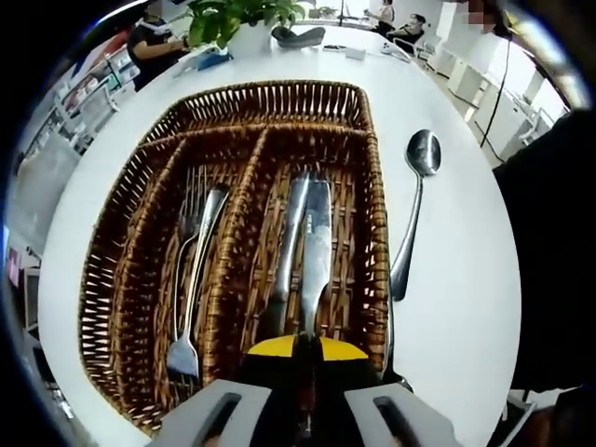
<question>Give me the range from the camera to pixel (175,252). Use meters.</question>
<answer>0.14 m.</answer>
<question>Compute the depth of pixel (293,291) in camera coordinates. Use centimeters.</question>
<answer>13 cm.</answer>
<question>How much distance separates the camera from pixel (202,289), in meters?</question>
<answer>0.13 m.</answer>
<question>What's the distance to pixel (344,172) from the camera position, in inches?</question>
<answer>6 in.</answer>
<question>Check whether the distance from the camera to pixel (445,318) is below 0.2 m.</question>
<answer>Yes.</answer>
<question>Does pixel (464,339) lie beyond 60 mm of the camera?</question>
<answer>Yes.</answer>
